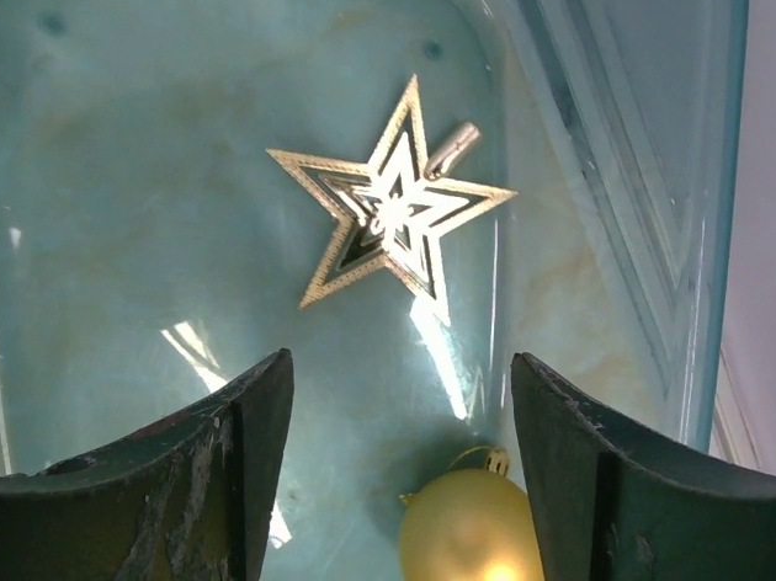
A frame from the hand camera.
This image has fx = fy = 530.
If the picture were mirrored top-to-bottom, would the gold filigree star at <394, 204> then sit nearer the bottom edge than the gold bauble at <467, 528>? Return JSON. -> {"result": "yes"}
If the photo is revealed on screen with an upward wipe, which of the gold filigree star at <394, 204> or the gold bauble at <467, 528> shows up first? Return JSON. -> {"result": "the gold bauble"}
